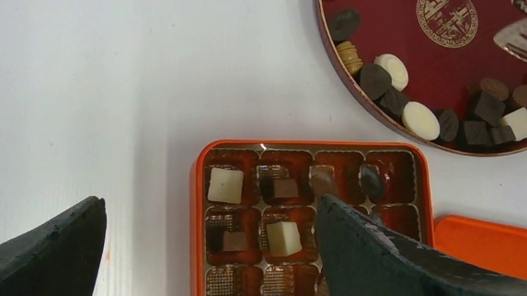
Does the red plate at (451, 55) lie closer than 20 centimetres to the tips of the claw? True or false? false
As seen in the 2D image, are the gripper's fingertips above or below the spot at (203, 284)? above
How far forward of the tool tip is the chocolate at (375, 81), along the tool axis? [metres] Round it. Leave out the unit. 0.20
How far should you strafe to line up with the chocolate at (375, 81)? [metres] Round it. right by 0.15
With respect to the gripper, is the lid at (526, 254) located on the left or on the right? right
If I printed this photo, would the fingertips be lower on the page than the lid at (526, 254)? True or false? false
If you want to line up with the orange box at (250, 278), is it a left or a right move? right
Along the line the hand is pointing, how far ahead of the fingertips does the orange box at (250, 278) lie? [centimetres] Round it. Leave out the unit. 4
